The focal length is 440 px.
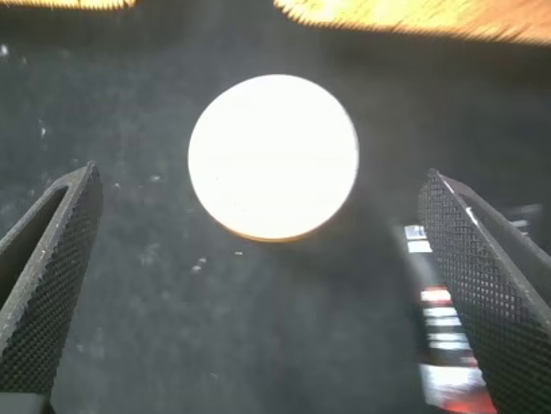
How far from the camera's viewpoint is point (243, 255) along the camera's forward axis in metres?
0.25

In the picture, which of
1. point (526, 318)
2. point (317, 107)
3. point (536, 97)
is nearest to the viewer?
point (526, 318)

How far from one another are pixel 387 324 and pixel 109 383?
167mm

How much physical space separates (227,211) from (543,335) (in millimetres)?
106

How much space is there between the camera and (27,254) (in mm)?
90

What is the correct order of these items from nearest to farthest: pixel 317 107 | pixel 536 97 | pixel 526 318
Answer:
pixel 526 318 < pixel 317 107 < pixel 536 97

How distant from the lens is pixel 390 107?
252 millimetres

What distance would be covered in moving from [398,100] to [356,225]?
74mm

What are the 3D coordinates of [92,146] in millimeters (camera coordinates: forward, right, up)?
(255, -111, 37)

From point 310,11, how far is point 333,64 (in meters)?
0.03

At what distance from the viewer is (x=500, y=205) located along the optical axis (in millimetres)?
251

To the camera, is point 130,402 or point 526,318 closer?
point 526,318

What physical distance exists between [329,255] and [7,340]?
0.646 ft

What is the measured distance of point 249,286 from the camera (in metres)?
0.25

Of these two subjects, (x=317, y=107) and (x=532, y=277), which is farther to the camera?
(x=317, y=107)

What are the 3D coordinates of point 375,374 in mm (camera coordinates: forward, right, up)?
(252, 55, -93)

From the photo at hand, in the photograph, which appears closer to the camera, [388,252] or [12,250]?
[12,250]

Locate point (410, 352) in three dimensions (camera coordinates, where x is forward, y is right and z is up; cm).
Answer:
(25.2, 7.4, -8.1)

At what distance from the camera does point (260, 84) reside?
16.0 cm

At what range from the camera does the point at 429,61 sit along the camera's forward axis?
0.824 ft

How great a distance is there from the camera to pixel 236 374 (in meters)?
0.25

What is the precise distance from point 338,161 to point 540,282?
0.08 metres

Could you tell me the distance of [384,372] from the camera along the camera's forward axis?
0.827ft
